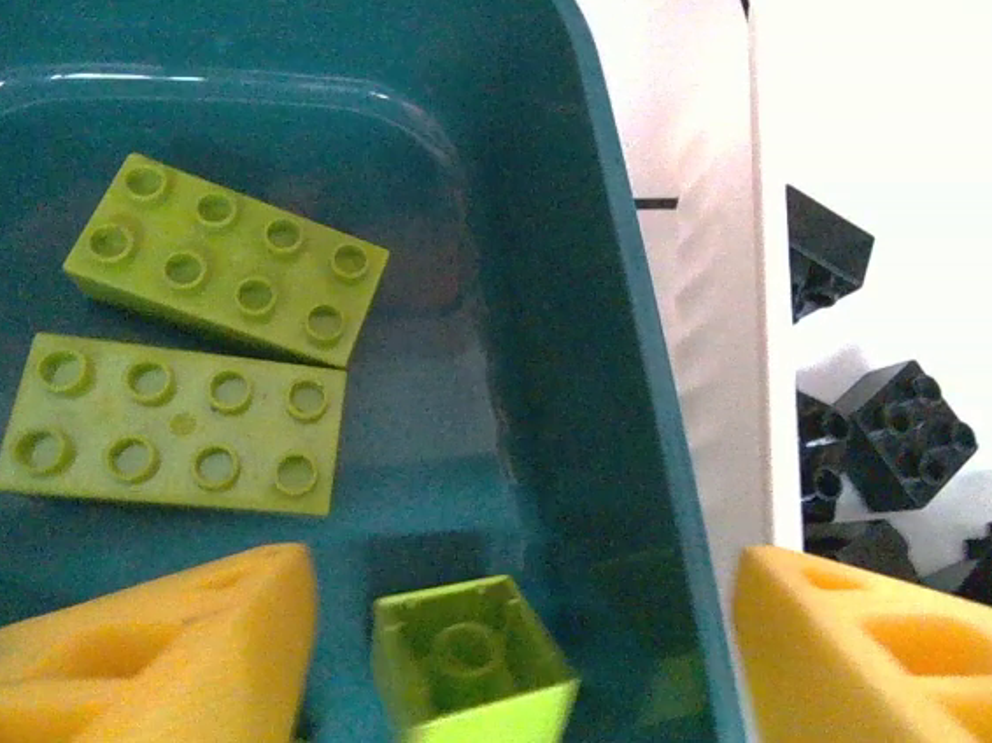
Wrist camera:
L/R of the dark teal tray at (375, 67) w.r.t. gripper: left
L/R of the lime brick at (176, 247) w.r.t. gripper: left
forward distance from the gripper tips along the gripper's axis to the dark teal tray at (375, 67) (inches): 5
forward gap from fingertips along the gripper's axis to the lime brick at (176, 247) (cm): 8
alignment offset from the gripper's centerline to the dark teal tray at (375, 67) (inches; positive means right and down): (-2, -2)
